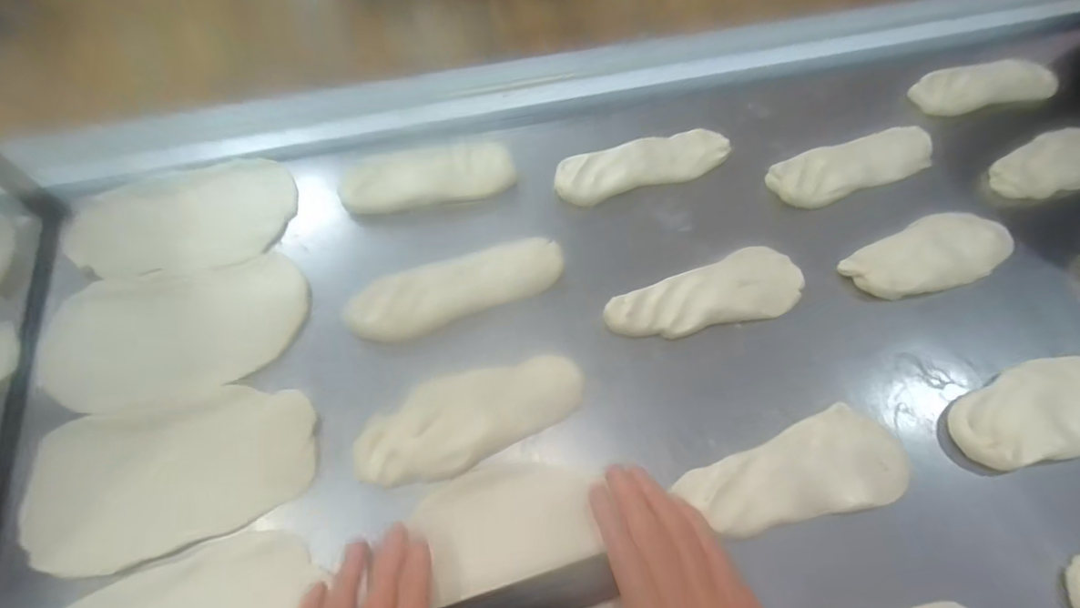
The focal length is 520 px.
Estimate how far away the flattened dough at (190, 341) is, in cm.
41.0
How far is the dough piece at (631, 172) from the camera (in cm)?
50.5
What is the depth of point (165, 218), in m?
0.440
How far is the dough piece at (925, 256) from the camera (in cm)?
46.3
